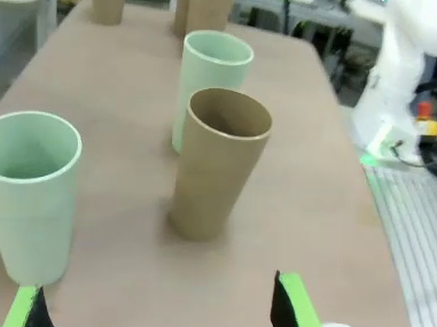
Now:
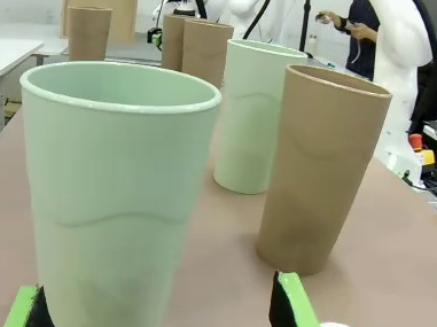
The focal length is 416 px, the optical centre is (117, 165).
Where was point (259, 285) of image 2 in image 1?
[152, 245]
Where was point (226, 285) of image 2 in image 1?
[128, 240]
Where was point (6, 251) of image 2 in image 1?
out of view
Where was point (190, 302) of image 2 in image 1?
[96, 249]
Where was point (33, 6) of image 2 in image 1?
out of view
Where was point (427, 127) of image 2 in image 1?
out of view
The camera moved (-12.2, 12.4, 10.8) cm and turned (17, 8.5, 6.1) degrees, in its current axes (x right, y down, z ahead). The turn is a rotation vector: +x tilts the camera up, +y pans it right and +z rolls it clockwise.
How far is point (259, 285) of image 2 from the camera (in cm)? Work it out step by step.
Same point in image 1: (152, 245)
Lens distortion: too large to triangulate
Depth by eye ≈ 30.5 cm
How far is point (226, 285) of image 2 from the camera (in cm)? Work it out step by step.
Same point in image 1: (128, 240)
Lens distortion: too large to triangulate
Depth by eye ≈ 30.6 cm
